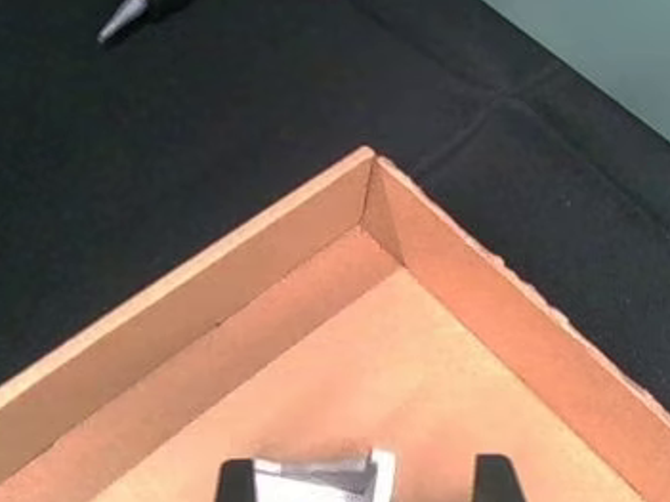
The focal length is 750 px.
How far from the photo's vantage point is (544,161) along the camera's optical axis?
0.303 metres

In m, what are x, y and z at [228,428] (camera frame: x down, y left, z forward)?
(0.055, 0.033, 0.235)

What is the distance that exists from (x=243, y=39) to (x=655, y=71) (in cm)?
43.6

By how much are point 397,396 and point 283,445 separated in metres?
0.041

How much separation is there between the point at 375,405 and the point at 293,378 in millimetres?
28

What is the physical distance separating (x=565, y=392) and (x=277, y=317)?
96mm

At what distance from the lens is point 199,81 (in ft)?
1.008

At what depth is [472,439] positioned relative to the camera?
242 mm

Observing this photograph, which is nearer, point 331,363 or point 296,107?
point 331,363

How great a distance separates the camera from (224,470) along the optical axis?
0.156 m

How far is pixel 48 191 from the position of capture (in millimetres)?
273

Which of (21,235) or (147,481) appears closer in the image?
(147,481)

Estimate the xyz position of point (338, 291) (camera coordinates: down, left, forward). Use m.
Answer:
(0.014, -0.001, 0.263)

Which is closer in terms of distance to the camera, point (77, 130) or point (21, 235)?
point (21, 235)

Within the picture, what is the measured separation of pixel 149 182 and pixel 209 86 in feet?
0.171

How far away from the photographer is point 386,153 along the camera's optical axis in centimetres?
29.8

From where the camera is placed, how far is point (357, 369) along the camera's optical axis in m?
0.249

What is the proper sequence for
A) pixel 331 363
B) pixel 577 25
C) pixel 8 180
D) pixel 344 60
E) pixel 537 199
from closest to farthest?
pixel 331 363 < pixel 8 180 < pixel 537 199 < pixel 344 60 < pixel 577 25

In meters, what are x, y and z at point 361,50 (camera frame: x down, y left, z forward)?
(-0.087, -0.012, 0.324)

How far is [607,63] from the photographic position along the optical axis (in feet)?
2.157

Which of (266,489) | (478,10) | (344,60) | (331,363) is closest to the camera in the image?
(266,489)

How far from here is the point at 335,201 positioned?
251 mm

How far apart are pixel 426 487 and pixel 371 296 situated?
0.066 metres
